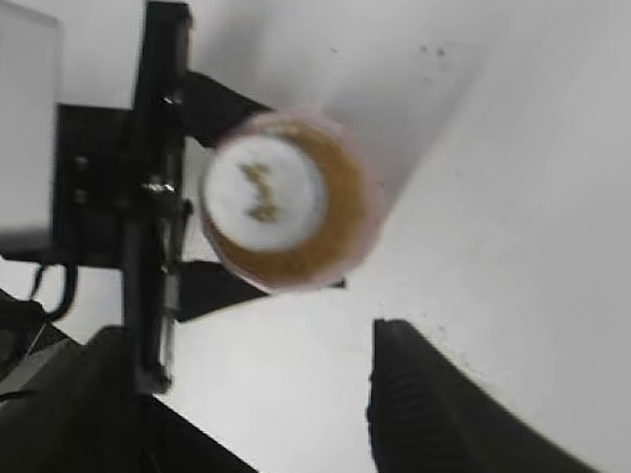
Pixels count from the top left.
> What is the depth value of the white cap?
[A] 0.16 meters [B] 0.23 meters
A
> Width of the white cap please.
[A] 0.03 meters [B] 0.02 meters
A
